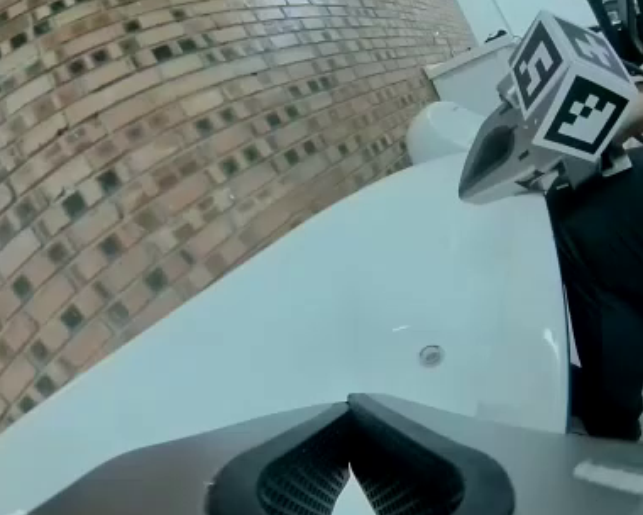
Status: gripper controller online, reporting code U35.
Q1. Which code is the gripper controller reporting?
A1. The gripper controller is reporting code U35.

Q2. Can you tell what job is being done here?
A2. It isn't clear from this photo; two gripper-like devices are by a smooth white surface, but no particular task is plain to see.

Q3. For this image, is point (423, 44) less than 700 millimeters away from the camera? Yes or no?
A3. No.

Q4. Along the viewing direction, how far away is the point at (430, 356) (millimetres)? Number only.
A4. 591

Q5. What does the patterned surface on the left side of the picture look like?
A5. Brown brick-like tiles with dark squares

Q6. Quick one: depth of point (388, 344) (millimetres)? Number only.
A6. 674

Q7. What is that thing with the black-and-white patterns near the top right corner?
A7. It is a cube with printed square markers, mounted on a grey gripper-like device.

